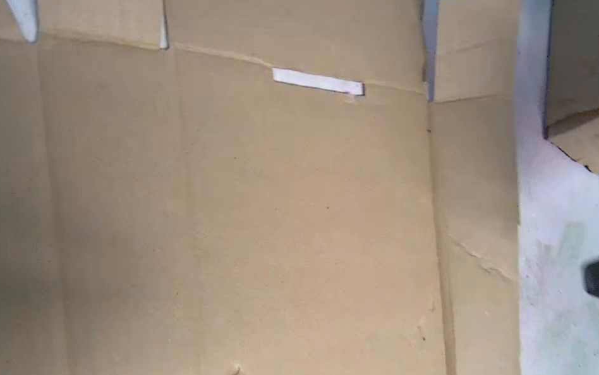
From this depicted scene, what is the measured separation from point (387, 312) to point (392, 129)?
0.10m

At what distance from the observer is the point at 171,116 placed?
183mm

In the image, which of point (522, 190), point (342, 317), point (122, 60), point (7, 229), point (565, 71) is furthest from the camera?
point (565, 71)

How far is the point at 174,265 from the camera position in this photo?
0.17 meters

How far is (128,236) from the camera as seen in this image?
0.16 meters

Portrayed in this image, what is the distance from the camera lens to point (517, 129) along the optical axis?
34.1 cm

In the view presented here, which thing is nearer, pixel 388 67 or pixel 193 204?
pixel 193 204

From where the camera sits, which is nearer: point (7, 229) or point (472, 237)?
point (7, 229)

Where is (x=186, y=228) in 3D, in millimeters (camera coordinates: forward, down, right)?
(176, 17, -48)

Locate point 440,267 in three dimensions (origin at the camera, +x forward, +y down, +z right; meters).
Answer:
(0.265, 0.048, 0.085)

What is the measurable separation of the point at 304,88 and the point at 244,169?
2.13 inches

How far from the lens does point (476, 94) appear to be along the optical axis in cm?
29.3

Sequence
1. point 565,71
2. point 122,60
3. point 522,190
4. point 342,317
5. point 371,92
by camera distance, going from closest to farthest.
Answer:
point 122,60
point 342,317
point 371,92
point 522,190
point 565,71

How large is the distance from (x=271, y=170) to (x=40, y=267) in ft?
0.35

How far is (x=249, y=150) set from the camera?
20.2 centimetres

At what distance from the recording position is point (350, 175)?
235 millimetres

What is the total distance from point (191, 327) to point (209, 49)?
113 mm

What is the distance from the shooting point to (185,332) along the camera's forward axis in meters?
0.17

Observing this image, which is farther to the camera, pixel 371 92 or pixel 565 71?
pixel 565 71

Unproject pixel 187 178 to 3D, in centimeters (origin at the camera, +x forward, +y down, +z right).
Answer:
(18.1, -0.3, -4.8)

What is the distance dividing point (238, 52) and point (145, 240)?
0.305 feet

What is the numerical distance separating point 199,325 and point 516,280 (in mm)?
205

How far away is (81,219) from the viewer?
0.502 feet
